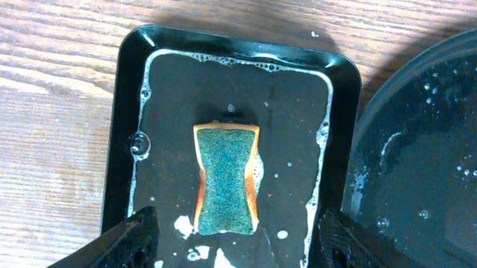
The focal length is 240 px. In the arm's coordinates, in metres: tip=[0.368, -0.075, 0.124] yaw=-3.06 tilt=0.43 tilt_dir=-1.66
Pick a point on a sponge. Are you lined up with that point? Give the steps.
Sponge: pixel (226, 141)
Where the gripper would land: (229, 173)
Error right in the image ≈ -0.003 m
Error up in the image ≈ 0.025 m
Image right, in the arm's axes = (cos(yaw), sin(yaw)) = (cos(-3.06), sin(-3.06)) = (-0.997, -0.082)
Image up, in the arm's axes = (-sin(yaw), cos(yaw)) = (0.082, -0.997)
Move = error right * image right + error up * image up = -0.003 * (-0.997, -0.082) + 0.025 * (0.082, -0.997) = (0.005, -0.025) m
Goal = tip + move = (0.368, -0.075) + (0.005, -0.025) = (0.373, -0.100) m
Distance to move = sqrt(0.005^2 + (-0.025)^2) = 0.025 m
Lined up (within 0.02 m)? 0.025 >= 0.02, so no
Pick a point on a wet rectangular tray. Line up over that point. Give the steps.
Wet rectangular tray: pixel (197, 78)
Where the gripper would land: (229, 173)
Error right in the image ≈ -0.028 m
Error up in the image ≈ 0.080 m
Image right, in the arm's axes = (cos(yaw), sin(yaw)) = (cos(-3.06), sin(-3.06)) = (-0.997, -0.082)
Image up, in the arm's axes = (-sin(yaw), cos(yaw)) = (0.082, -0.997)
Move = error right * image right + error up * image up = -0.028 * (-0.997, -0.082) + 0.080 * (0.082, -0.997) = (0.034, -0.077) m
Goal = tip + move = (0.368, -0.075) + (0.034, -0.077) = (0.402, -0.152) m
Distance to move = sqrt(0.034^2 + (-0.077)^2) = 0.084 m
Lined up before the move (within 0.02 m)? 0.084 >= 0.02, so no
